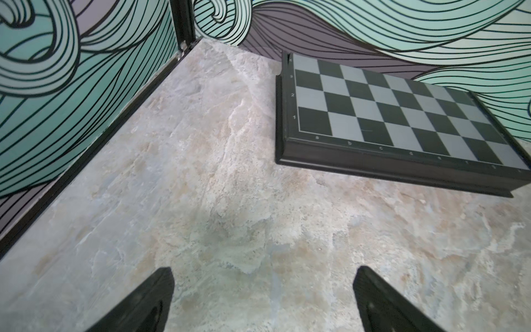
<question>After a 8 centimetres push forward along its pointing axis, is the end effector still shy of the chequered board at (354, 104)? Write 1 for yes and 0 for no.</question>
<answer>1</answer>
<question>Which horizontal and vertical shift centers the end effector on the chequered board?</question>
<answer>12.9 centimetres to the right and 4.7 centimetres up</answer>
